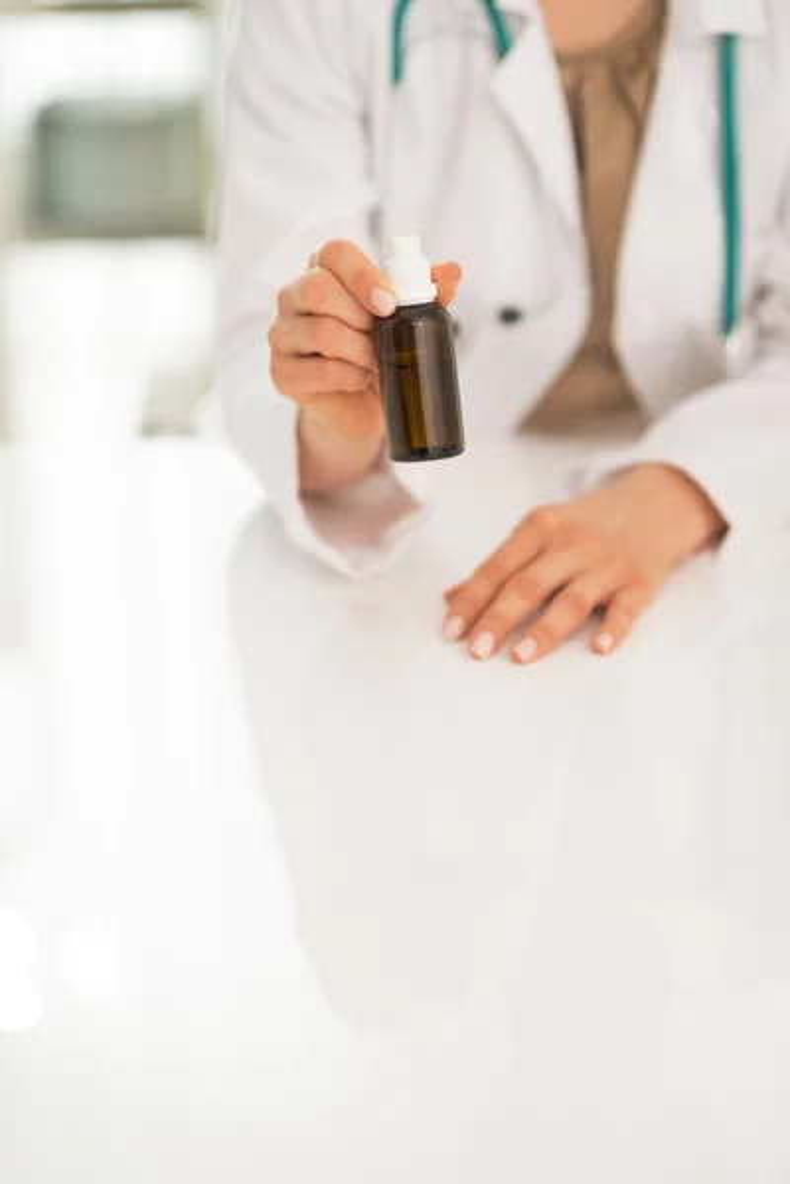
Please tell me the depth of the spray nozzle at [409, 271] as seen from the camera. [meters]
0.886 meters.
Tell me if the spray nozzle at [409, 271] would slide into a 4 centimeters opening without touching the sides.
Yes.
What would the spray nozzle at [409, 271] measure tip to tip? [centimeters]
2.9 centimeters.
